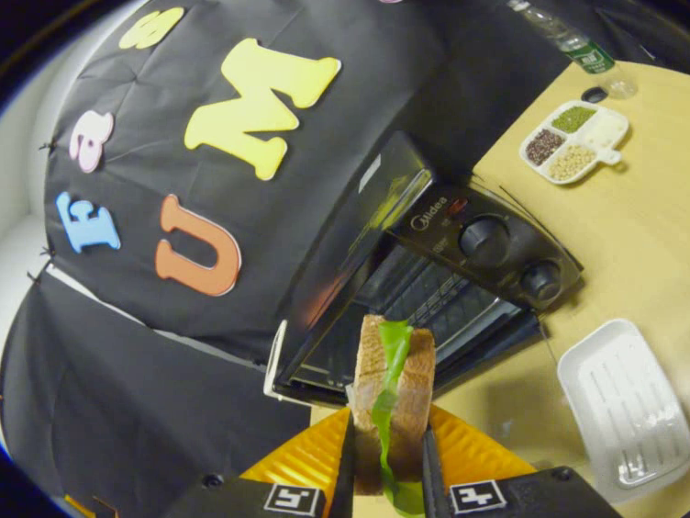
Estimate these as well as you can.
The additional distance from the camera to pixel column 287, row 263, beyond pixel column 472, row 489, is 26.9 in.
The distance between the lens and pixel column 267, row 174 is 24.9 in.
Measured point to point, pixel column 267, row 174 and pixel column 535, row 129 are 21.6 in apart.
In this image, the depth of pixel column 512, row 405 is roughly 9.5 in.
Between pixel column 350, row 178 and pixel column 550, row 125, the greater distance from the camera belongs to pixel column 350, row 178.
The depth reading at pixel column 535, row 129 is 13.9 in.
